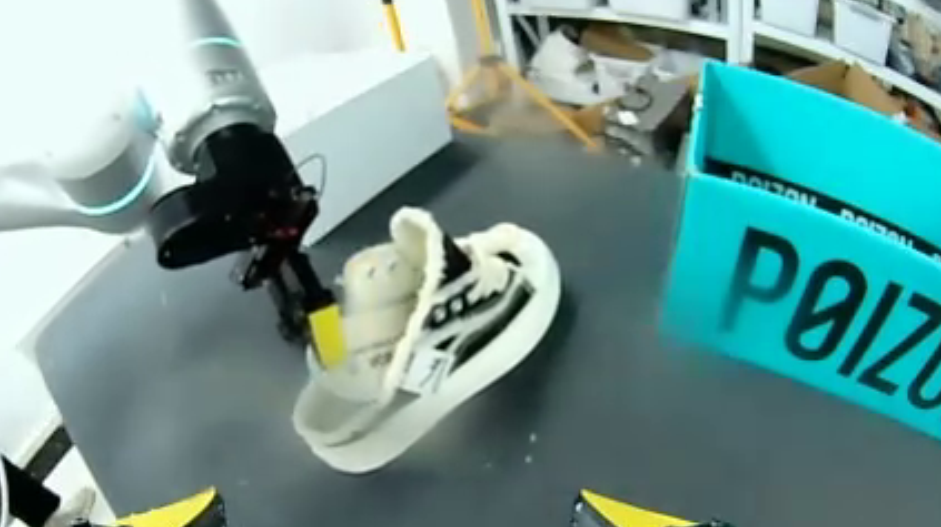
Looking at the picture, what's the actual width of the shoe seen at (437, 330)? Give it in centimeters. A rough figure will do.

14 centimetres

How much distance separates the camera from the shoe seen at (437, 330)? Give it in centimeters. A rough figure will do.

33 centimetres

